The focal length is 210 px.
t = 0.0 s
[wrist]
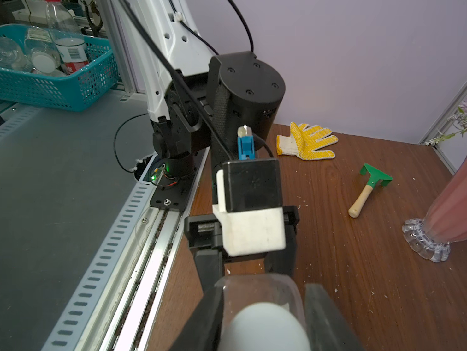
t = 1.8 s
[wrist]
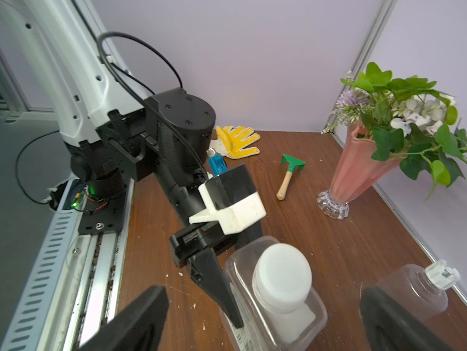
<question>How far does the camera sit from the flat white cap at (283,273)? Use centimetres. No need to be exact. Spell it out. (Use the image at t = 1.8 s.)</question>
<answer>Fourteen centimetres</answer>
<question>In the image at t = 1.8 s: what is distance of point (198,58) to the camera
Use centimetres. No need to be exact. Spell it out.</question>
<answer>Sixty-four centimetres</answer>
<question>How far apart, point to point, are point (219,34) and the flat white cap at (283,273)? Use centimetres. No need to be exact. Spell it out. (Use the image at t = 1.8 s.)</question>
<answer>Sixty-four centimetres</answer>
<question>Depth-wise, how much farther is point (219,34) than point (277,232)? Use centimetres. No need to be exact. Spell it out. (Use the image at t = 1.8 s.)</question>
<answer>Eleven centimetres</answer>
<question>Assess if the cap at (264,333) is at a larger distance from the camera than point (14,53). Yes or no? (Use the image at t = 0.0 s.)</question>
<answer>No</answer>
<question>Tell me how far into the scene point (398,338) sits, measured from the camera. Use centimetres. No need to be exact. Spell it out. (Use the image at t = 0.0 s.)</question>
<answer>Thirty-one centimetres</answer>
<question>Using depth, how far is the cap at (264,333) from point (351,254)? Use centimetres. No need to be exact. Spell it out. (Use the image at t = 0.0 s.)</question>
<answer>Forty-one centimetres</answer>
